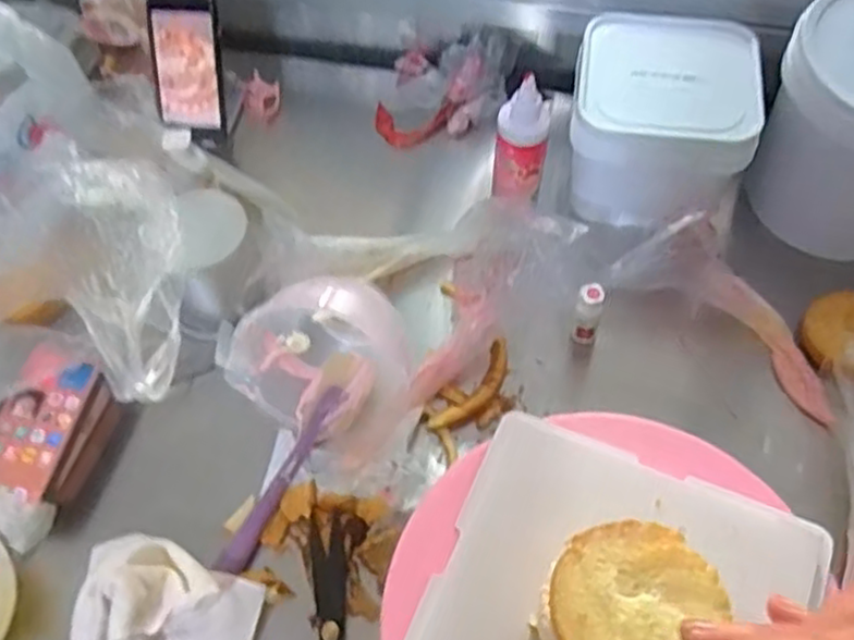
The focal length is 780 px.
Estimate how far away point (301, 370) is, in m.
0.630
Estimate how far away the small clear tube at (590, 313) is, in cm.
73.2
